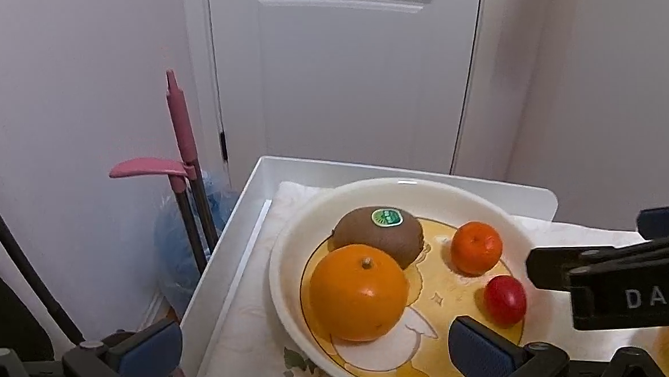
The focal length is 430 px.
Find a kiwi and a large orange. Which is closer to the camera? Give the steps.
Kiwi: pixel (392, 230), depth ≈ 28.4 cm
Large orange: pixel (356, 287), depth ≈ 23.3 cm
Comparison: 23.3 < 28.4
Closer to the camera: large orange
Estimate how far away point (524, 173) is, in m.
1.129
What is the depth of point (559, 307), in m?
0.241
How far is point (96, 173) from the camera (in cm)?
80.2
